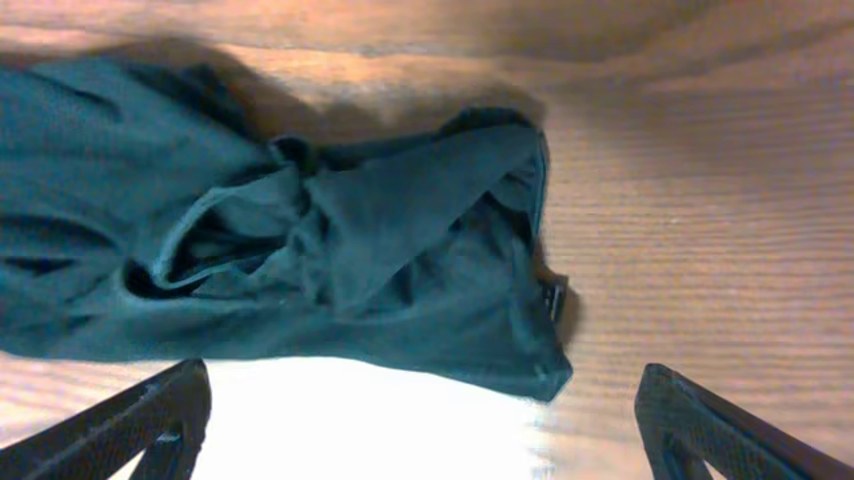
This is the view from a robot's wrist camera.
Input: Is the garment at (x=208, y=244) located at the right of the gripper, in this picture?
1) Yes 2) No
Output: 2
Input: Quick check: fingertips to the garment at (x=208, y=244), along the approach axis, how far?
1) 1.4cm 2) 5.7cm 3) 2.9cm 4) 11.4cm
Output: 4
